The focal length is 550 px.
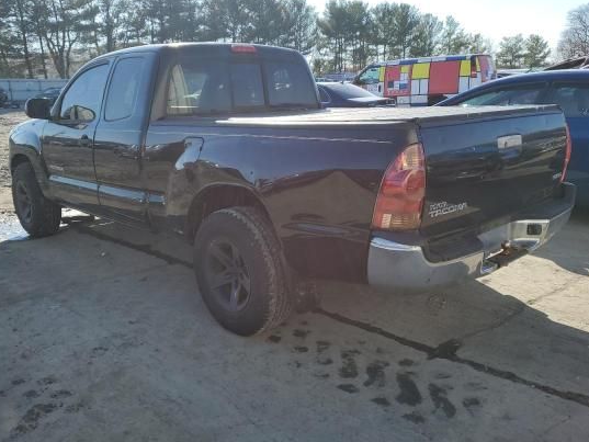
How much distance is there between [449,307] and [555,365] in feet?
2.97

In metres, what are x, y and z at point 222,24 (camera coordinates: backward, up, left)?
(-62.97, 22.57, 8.31)

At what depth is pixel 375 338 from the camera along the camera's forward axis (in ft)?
11.0

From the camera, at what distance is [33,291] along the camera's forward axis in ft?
14.2

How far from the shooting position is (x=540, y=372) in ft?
9.48

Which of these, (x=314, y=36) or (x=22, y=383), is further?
(x=314, y=36)

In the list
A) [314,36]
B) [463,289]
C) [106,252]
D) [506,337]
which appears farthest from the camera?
[314,36]

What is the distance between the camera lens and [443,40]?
7586 centimetres

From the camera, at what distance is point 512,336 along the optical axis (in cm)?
331

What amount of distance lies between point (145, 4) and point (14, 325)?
208 ft

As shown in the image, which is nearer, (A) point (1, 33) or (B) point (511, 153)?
(B) point (511, 153)

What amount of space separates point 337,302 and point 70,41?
6369cm

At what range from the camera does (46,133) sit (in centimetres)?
527

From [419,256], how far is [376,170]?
1.47 ft

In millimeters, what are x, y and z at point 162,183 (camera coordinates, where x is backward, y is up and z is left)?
(-3785, 257, 907)

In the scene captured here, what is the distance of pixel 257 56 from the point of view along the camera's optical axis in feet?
14.7

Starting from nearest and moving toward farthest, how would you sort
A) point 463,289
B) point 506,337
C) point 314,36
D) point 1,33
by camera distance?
point 506,337, point 463,289, point 1,33, point 314,36

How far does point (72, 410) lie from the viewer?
2699mm

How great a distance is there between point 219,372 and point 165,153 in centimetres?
154

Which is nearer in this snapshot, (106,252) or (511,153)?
(511,153)

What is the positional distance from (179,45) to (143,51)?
305 mm

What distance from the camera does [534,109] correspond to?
3278mm

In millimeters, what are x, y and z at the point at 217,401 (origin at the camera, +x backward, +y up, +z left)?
(-2743, -908, 385)
